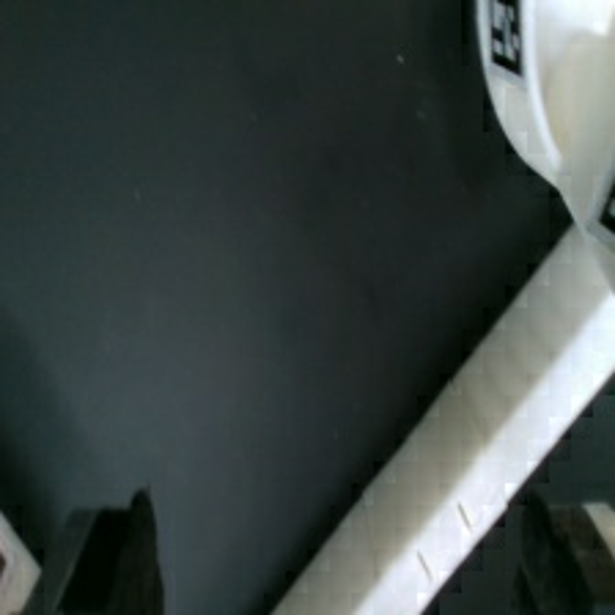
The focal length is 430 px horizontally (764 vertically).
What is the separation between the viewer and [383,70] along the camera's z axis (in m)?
0.162

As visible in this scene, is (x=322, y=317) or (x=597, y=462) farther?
(x=597, y=462)

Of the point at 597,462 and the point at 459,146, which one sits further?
the point at 597,462

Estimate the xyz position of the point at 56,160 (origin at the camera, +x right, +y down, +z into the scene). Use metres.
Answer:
(-0.089, -0.028, 0.151)

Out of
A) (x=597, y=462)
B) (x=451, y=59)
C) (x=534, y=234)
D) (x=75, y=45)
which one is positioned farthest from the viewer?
(x=597, y=462)

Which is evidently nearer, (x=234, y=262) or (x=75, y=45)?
(x=75, y=45)

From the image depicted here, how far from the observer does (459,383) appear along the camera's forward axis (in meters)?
0.196

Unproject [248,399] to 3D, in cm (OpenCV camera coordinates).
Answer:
(-2.7, 2.3, 18.6)

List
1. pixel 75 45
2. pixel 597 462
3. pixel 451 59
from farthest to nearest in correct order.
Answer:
pixel 597 462
pixel 451 59
pixel 75 45

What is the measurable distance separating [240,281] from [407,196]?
7.0 cm

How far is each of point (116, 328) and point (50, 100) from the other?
51 millimetres

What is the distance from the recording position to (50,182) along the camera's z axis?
0.500 feet

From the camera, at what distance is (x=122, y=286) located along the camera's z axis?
0.165 metres

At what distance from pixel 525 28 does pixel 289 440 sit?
12.7cm

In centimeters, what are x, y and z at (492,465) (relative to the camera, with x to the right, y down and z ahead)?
(7.3, 3.7, 17.6)

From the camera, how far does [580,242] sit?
183mm

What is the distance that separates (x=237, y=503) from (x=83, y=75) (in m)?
0.116

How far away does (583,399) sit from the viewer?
173 millimetres

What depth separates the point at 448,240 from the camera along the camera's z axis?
18.3 cm

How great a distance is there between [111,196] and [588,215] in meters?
0.160

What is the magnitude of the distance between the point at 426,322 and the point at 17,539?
0.589ft

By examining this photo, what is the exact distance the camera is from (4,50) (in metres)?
0.141

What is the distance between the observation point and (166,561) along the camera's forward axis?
198 millimetres
